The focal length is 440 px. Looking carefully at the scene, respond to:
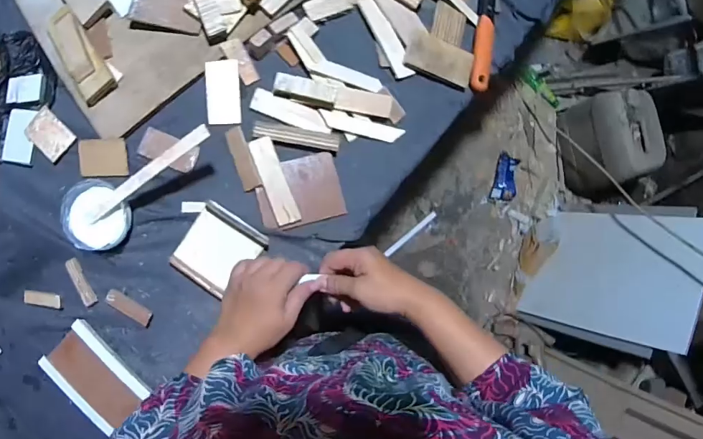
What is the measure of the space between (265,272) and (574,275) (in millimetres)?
1143

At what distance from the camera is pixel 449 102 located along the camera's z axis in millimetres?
650

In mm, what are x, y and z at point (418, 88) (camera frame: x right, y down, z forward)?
(102, -195, 638)

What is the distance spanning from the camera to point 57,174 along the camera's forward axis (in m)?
0.525

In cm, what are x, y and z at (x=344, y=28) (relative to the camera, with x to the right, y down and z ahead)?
(-0.8, -28.5, 61.7)

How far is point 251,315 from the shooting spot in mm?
417

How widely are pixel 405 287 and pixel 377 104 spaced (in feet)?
0.934

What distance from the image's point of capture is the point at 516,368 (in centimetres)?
39.4

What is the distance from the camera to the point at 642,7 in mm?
1463

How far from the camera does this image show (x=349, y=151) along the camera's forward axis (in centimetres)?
60.7

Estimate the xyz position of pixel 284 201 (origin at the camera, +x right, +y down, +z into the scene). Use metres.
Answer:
(-0.086, -0.023, 0.565)

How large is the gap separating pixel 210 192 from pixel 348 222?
0.188m

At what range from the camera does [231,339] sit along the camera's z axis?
408 millimetres

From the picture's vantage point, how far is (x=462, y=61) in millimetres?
641

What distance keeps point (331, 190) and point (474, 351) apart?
29.3 centimetres

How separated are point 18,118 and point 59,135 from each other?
0.081m

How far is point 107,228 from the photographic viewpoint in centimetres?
49.9
